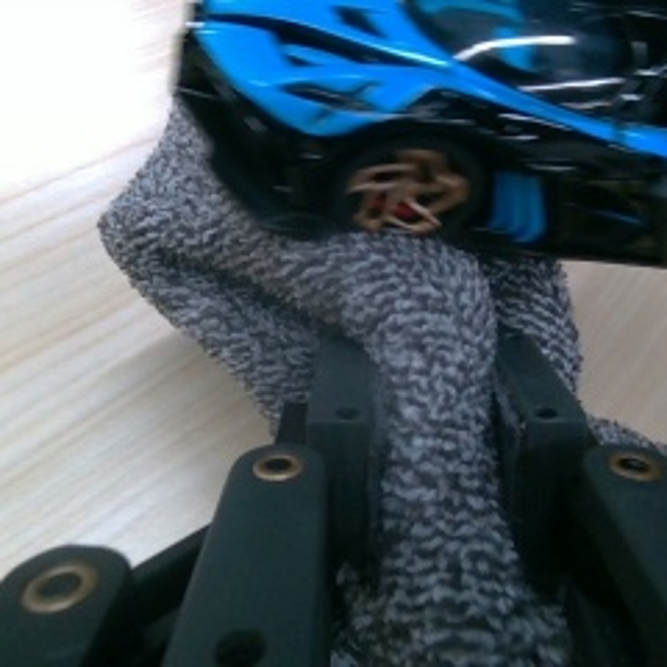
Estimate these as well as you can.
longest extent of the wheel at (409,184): 2.4 cm
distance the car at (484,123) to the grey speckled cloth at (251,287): 4.5 cm
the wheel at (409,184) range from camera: 9.4 cm
